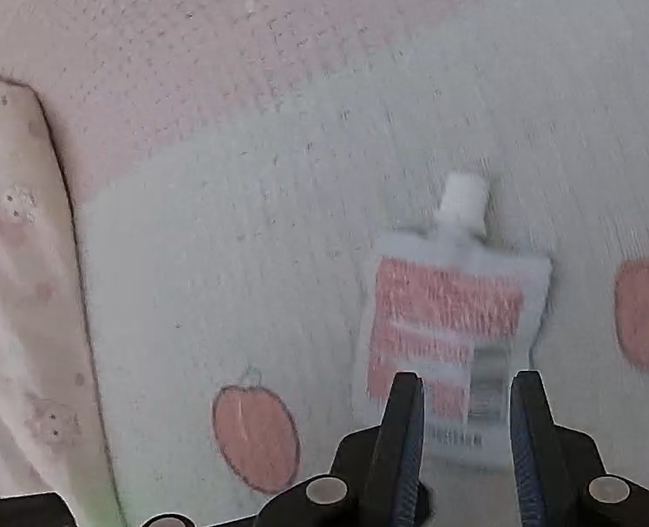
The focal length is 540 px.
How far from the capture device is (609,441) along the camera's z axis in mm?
168

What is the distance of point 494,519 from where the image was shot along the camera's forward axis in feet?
0.61

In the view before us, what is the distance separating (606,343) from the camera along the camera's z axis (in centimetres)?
17.0

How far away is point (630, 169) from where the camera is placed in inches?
6.53

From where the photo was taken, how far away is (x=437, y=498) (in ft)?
0.64

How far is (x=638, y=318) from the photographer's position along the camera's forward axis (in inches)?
6.50

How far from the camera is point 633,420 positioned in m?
0.16

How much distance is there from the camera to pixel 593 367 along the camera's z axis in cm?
17.1

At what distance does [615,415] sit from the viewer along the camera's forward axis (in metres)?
0.17
